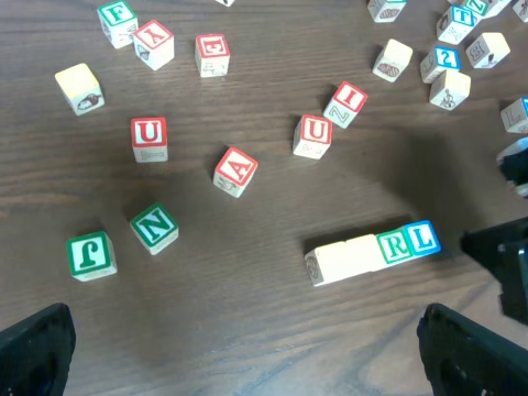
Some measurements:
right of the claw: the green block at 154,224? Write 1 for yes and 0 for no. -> 0
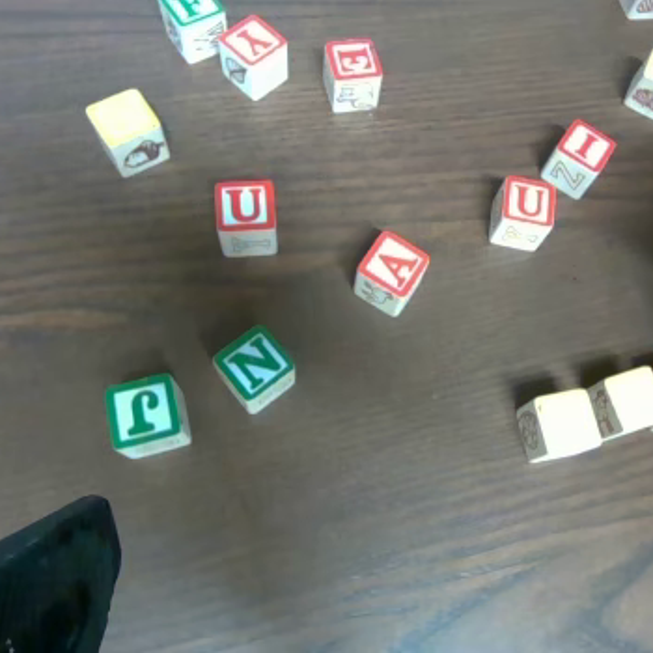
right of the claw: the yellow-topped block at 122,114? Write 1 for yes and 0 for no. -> 0
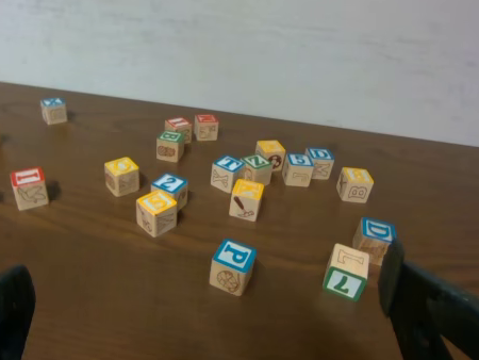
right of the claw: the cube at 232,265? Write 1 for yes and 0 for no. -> 1
